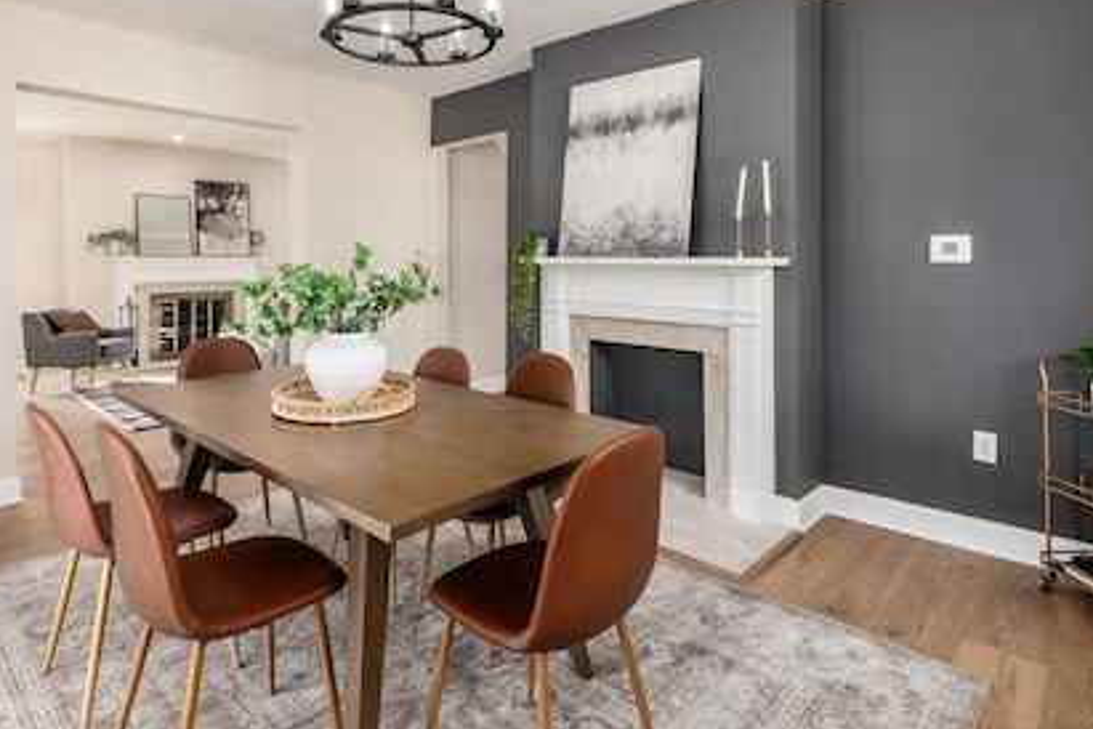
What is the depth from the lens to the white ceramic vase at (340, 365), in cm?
193.2
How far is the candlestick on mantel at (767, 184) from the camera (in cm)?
305.3
